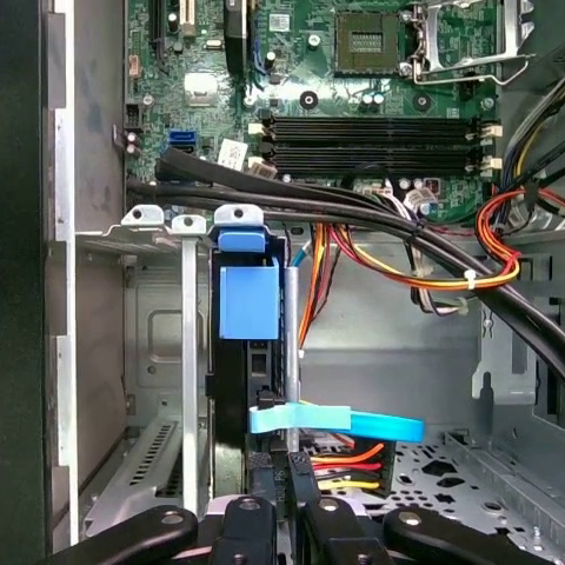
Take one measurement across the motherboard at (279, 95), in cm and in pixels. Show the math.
True span ≈ 24.4 cm
Endpoints: (126, 79), (495, 118)
Span in pixels = √((495 - 126)² + (118 - 79)²) = 371 px
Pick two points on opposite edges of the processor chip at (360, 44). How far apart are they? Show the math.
True span ≈ 4.1 cm
Endpoints: (336, 44), (398, 44)
Span in pixels = 398 - 336 = 62 px
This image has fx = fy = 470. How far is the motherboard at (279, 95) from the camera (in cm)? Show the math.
Depth = focal length · true span / span in pixels = 470 · 24.4 / 371 = 30.9 cm
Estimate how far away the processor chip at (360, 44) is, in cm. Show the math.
Depth = focal length · true span / span in pixels = 470 · 4.1 / 62 = 31.1 cm
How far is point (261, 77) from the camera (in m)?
0.304
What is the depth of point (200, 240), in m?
0.174
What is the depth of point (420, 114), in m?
0.305
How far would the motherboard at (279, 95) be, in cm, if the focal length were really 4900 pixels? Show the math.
Depth = focal length · true span / span in pixels = 4900 · 24.4 / 371 = 322.3 cm
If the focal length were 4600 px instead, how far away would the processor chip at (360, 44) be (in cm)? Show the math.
Depth = focal length · true span / span in pixels = 4600 · 4.1 / 62 = 304.2 cm
